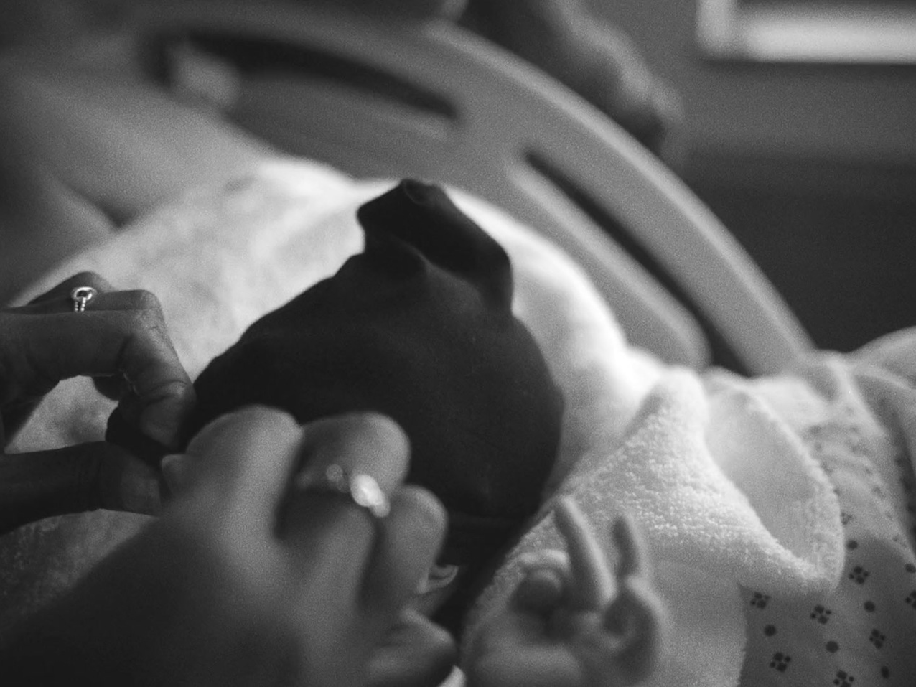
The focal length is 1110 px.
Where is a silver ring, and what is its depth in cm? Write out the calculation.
Position in the image: (347, 488)
Edge pixels: (298, 474), (390, 502)
Size in the image = √((390 - 298)² + (502 - 474)²) = 96 px
True size ≈ 2.2 cm
Distance from the camera = focal length × true size / size in the image = 1110 × 2.2 / 96 = 25.4 cm
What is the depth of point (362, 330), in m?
0.342
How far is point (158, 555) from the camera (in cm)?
24.3
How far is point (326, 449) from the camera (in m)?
0.264
